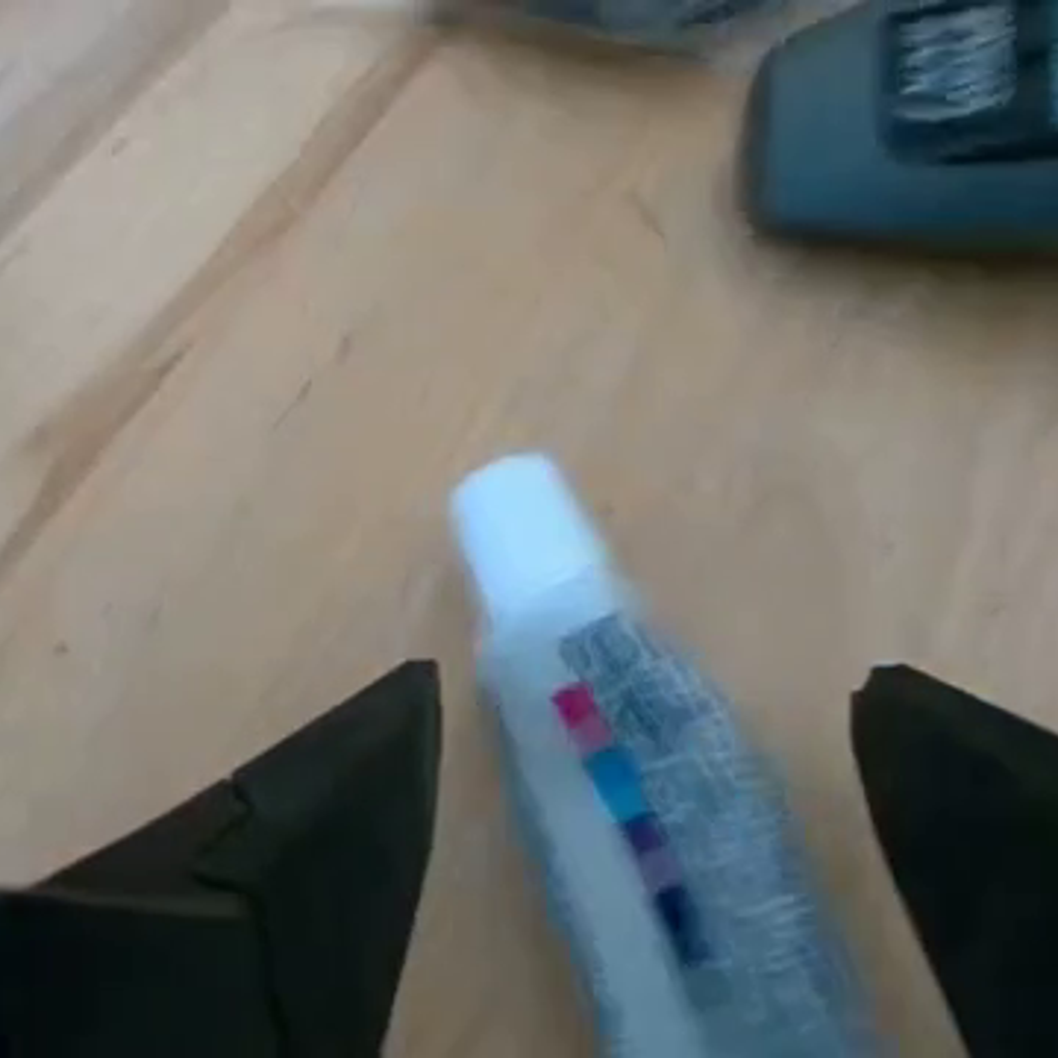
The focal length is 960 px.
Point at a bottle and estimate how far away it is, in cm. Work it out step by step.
Pixel: (653, 821)
Edge pixels: (521, 828), (741, 737)
Apparent size = √((741 − 521)² + (828 − 737)²) = 238 px
Physical size ≈ 2.8 cm
Distance = focal length × physical size / apparent size = 960 × 2.8 / 238 = 11.3 cm
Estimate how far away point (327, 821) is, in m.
0.069
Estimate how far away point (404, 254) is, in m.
0.163
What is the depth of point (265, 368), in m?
0.154
